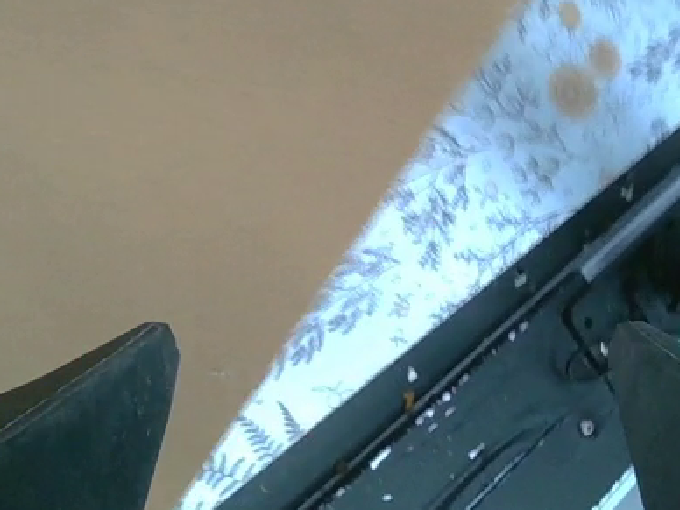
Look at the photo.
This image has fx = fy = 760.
The range from the camera to the surface at (63, 423) is 0.10 m.
The picture puts the surface at (551, 262) at a depth of 0.47 m.
Looking at the surface at (48, 505) and the surface at (579, 453), what sits nearer the lens is the surface at (48, 505).
Looking at the surface at (48, 389) and the surface at (644, 9), the camera sits closer to the surface at (48, 389).
Seen from the camera, the surface at (137, 449) lies at a depth of 0.13 m.
